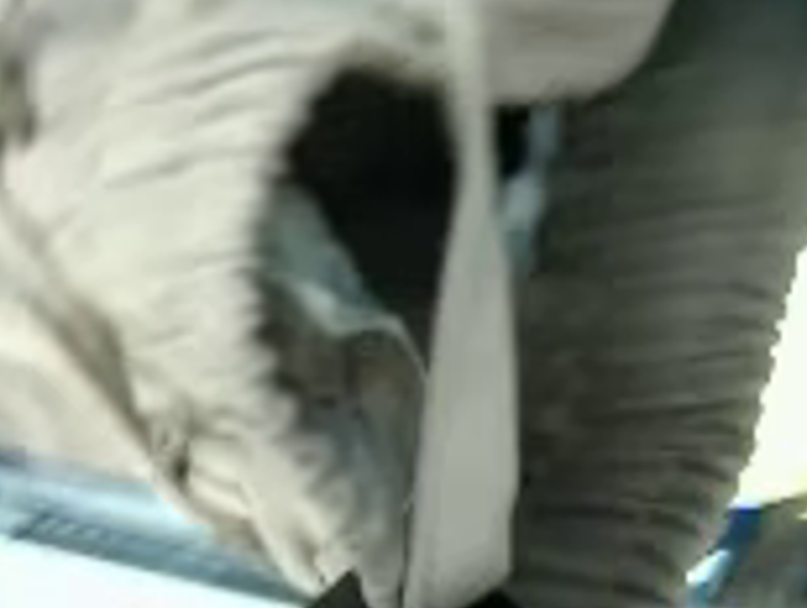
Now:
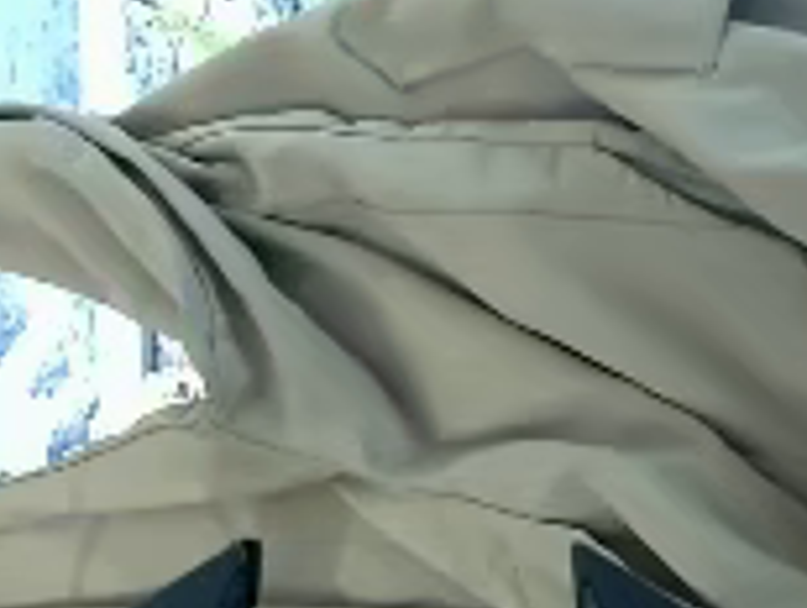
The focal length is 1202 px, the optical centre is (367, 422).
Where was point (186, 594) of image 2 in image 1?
on the gripper
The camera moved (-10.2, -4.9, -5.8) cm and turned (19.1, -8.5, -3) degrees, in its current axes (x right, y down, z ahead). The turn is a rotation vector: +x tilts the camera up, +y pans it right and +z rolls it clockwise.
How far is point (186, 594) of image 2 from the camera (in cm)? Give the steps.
In image 1: it moves with the camera, so can't triangulate
Depth by eye ≈ 14.7 cm
